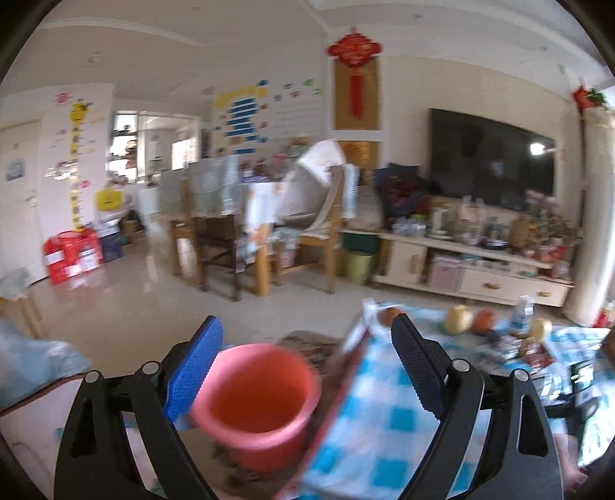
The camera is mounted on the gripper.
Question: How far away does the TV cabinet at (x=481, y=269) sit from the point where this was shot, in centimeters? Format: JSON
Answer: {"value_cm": 133.1}

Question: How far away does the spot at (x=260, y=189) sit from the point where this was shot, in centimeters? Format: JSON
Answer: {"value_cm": 136.6}

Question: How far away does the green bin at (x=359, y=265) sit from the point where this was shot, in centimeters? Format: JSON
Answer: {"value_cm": 177.2}

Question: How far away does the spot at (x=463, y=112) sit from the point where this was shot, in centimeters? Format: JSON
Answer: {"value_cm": 130.6}

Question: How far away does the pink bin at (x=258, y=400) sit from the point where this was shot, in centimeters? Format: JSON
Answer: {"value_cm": 40.6}

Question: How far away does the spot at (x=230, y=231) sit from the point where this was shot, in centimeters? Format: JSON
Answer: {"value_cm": 142.7}

